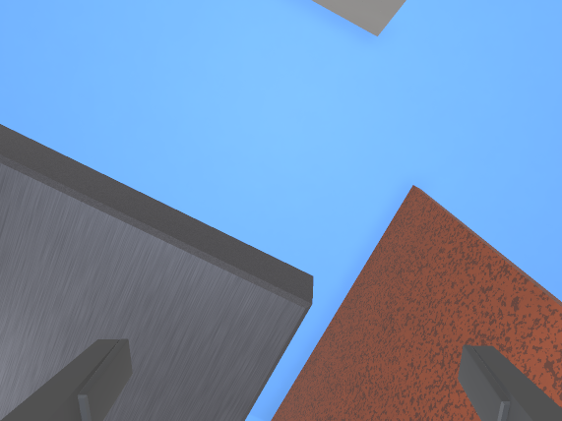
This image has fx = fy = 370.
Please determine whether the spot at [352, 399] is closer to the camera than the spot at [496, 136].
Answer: yes
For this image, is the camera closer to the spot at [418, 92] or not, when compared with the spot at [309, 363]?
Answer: yes
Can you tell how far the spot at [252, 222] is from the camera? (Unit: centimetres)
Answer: 96 centimetres
